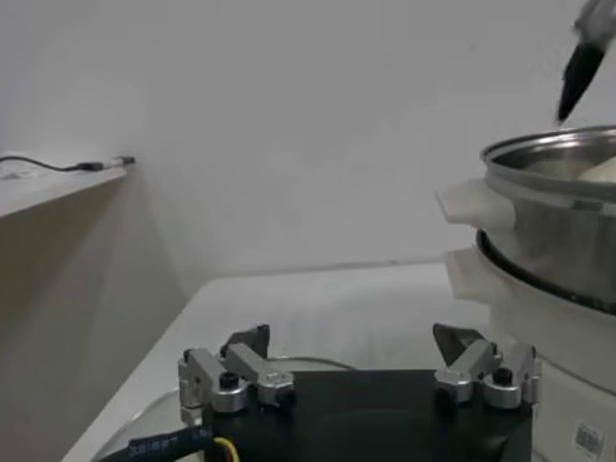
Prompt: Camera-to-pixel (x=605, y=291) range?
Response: About 22 cm

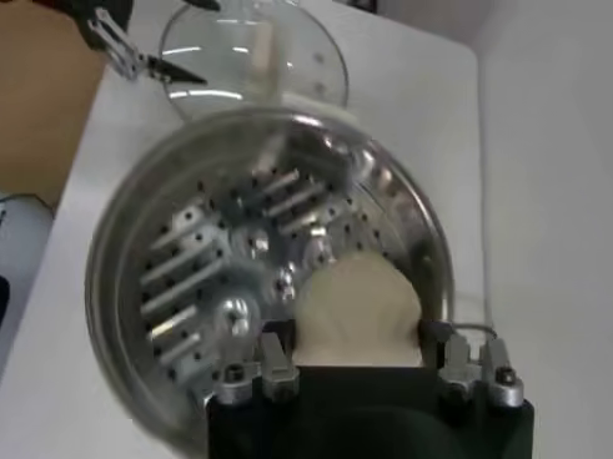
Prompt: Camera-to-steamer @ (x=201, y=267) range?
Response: About 39 cm

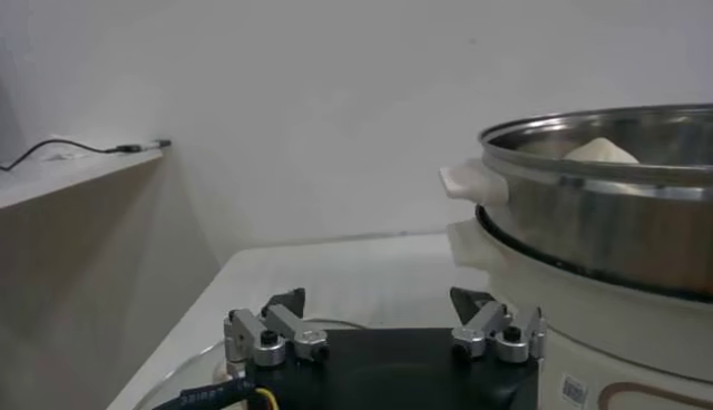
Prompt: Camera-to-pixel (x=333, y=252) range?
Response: About 67 cm

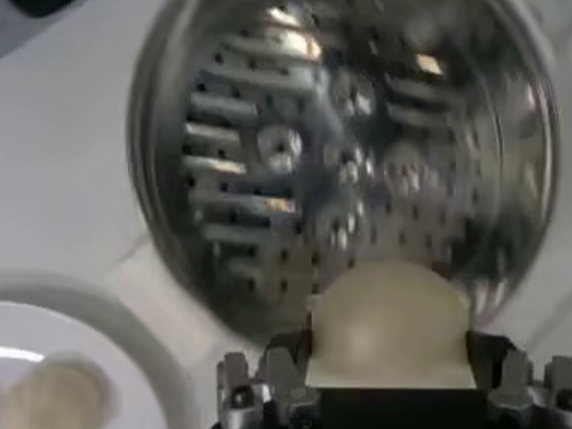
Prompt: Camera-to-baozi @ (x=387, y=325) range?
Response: About 21 cm

